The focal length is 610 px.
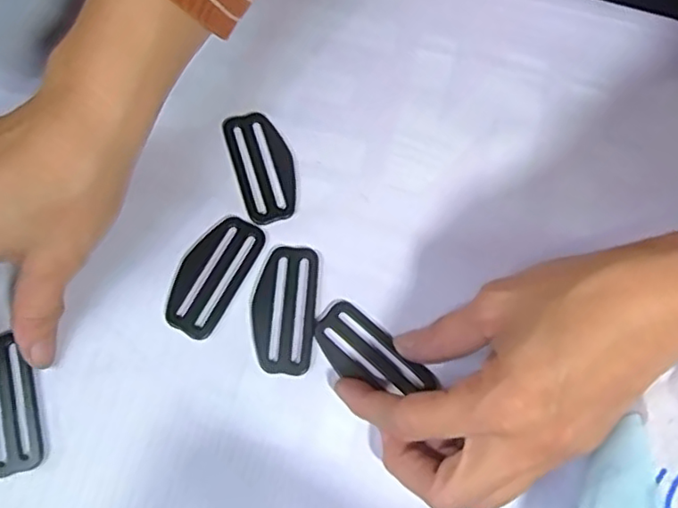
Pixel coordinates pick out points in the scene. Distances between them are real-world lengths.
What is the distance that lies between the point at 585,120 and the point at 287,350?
0.201 meters

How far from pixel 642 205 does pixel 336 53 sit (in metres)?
0.179

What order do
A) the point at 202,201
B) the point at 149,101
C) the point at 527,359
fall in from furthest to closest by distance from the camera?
the point at 202,201, the point at 149,101, the point at 527,359

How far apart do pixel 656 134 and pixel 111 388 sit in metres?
0.304

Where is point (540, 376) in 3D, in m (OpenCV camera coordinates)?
(0.069, 0.042, 0.209)

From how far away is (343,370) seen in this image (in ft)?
0.899

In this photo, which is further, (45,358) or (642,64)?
(642,64)

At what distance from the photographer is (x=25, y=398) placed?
0.858ft

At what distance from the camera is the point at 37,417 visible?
259 mm

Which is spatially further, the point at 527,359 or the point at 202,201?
the point at 202,201

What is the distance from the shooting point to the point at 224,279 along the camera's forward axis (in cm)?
28.3

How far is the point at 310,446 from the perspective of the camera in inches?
10.47

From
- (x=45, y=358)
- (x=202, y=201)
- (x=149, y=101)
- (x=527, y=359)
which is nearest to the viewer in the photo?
(x=527, y=359)

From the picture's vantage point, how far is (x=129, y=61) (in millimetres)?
224

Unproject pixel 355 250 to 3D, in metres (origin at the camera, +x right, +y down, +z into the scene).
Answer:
(0.008, -0.002, 0.294)

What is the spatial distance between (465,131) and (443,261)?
7.4cm

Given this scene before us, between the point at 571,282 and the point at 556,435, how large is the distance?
54 millimetres

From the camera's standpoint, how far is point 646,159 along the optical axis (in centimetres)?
32.4

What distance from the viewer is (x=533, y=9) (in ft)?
1.142

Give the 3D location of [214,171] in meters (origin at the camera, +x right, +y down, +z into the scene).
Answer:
(-0.062, -0.041, 0.302)

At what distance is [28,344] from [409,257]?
0.571 feet

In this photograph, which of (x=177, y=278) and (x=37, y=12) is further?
(x=37, y=12)

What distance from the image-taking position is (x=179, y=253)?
28.7 cm
